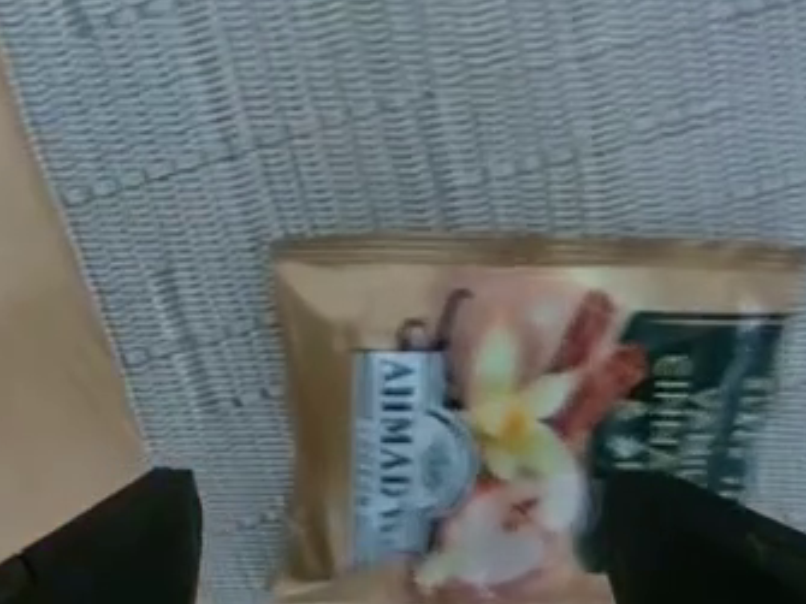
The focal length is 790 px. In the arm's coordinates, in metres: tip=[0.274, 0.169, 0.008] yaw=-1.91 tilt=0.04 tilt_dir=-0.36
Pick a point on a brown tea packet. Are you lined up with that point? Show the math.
Brown tea packet: pixel (537, 436)
Where the gripper would land: (398, 465)
Offset right in the image ≈ 0.021 m
Offset up in the image ≈ 0.004 m
Image right, in the arm's axes = (cos(yaw), sin(yaw)) = (cos(-1.91), sin(-1.91)) = (-0.333, -0.943)
Image up, in the arm's axes = (-sin(yaw), cos(yaw)) = (0.943, -0.333)
Move = offset right · image right + offset up · image up = 0.021 · (-0.333, -0.943) + 0.004 · (0.943, -0.333) = (-0.003, -0.021) m
Target = tip + move = (0.274, 0.169) + (-0.003, -0.021) = (0.271, 0.148) m
Distance to move = √((-0.003)² + (-0.021)²) = 0.021 m
Lined up (within 0.02 m)? 0.021 ≥ 0.02, so no
